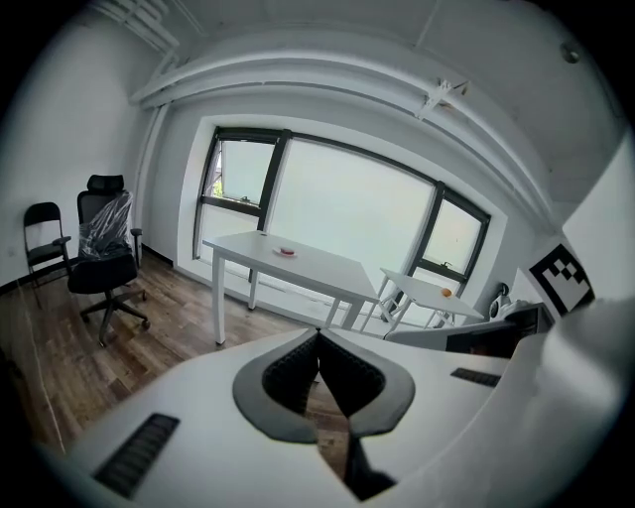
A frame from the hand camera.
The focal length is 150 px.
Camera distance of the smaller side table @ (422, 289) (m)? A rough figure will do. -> About 0.99 metres from the camera.
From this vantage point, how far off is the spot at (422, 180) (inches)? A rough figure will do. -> The camera is 50 inches from the spot at (422, 180).
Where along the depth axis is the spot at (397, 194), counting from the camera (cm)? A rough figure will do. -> 135 centimetres or so.
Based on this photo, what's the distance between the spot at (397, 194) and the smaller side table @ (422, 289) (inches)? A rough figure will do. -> Approximately 37 inches.
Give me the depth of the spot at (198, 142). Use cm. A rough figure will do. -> Maybe 113 centimetres.
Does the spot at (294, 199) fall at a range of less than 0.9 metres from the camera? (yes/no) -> No
